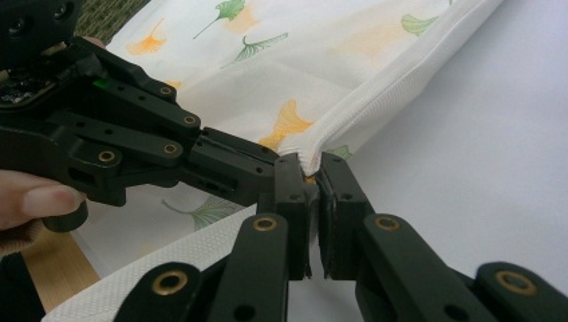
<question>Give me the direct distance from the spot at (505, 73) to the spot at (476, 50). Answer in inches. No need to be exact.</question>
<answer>About 1 inch.</answer>
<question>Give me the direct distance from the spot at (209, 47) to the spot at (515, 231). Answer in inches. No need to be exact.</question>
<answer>About 10 inches.</answer>
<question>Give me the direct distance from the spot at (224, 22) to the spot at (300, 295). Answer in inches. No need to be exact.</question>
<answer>About 10 inches.</answer>
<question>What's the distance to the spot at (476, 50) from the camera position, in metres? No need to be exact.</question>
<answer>About 0.18 metres.</answer>
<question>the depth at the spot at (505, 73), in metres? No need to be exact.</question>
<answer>Its depth is about 0.16 metres.</answer>
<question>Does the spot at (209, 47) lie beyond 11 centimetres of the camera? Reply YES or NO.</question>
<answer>YES</answer>
